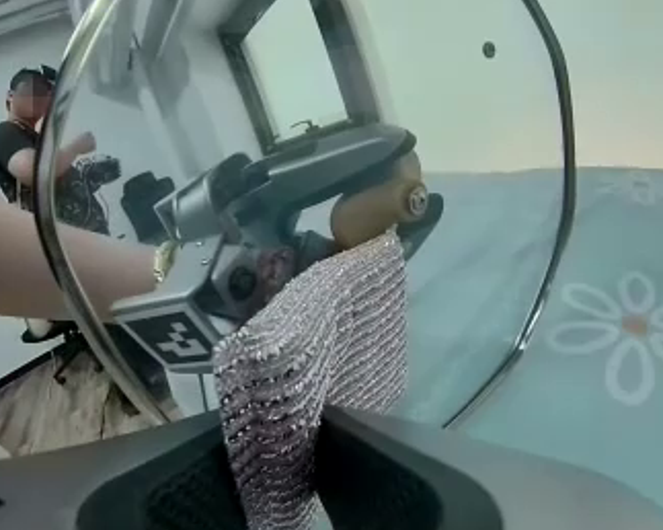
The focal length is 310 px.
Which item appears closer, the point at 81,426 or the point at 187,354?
the point at 187,354

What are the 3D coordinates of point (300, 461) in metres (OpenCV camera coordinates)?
(-0.008, 0.058, 0.083)

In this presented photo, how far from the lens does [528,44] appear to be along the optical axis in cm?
71.6

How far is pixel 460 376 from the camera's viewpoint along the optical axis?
236mm

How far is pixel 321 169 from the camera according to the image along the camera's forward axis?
15.9 cm

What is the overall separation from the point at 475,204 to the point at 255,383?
1.848 ft

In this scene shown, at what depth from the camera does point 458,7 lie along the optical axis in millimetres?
794

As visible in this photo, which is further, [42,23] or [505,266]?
[42,23]

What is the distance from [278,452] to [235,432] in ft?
0.044

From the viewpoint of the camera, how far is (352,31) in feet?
3.716

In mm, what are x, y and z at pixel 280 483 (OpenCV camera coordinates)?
(-14, 65, 81)

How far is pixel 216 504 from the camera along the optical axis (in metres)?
0.071

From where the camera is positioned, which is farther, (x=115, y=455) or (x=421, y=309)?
(x=421, y=309)

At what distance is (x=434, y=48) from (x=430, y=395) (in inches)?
45.02

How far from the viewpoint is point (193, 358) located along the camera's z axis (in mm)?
158

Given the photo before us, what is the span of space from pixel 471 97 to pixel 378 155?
104.5cm

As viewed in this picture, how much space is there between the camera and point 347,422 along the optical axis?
0.085 m

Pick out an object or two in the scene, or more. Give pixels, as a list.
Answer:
- silvery chainmail scrubber (317,360)
- glass (460,83)
